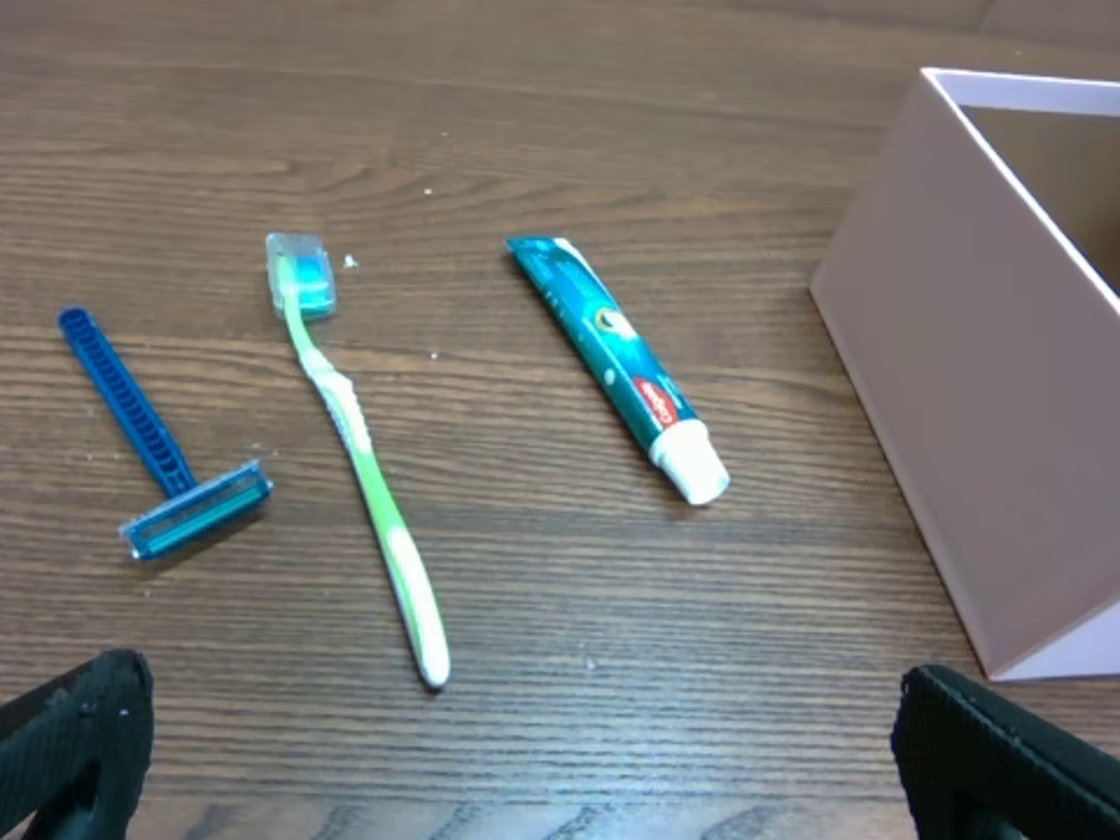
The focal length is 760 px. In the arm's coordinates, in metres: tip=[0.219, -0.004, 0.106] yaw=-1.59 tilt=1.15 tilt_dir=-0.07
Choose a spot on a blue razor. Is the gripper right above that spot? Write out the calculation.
Blue razor: at (204, 505)
Spot straight below the gripper: below the image
Gap right in the image ≈ -0.085 m
Gap up in the image ≈ 0.091 m
Image right, in the arm's axes = (cos(yaw), sin(yaw)) = (cos(-1.59), sin(-1.59)) = (-0.019, -1.000)
Image up, in the arm's axes = (-sin(yaw), cos(yaw)) = (1.000, -0.019)
Move = gap right × image right + gap up × image up = -0.085 × (-0.019, -1.000) + 0.091 × (1.000, -0.019) = (0.093, 0.083) m
Target = tip + move = (0.219, -0.004) + (0.093, 0.083) = (0.312, 0.079) m
Distance to move = √(0.093² + 0.083²) = 0.125 m
Lined up (within 0.02 m)? 0.125 ≥ 0.02, so no
